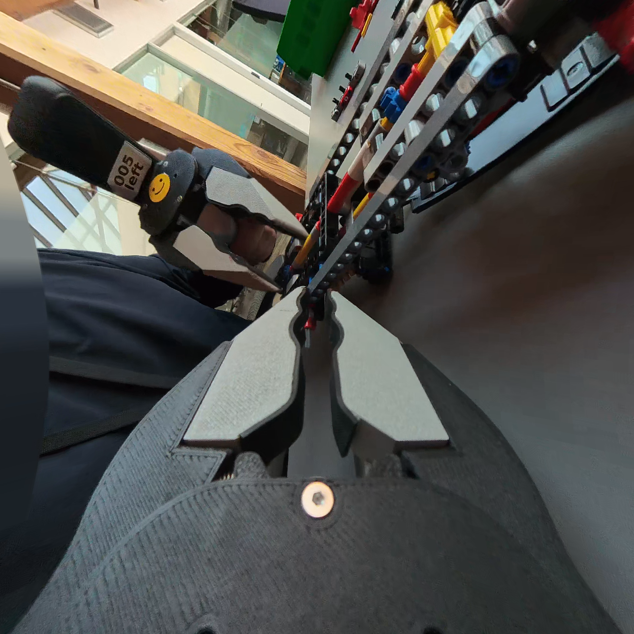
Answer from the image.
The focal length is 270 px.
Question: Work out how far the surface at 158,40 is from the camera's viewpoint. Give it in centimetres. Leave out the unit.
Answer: 364.5

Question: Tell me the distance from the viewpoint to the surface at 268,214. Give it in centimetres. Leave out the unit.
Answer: 18.1

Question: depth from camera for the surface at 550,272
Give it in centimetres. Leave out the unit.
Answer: 8.6

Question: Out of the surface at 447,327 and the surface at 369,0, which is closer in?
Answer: surface at 447,327

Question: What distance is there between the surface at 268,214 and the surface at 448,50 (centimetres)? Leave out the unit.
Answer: 13.0

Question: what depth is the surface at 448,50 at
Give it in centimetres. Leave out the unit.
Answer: 7.0

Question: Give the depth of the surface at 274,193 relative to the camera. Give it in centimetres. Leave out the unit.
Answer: 106.8

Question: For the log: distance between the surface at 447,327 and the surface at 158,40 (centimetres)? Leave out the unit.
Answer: 564.5

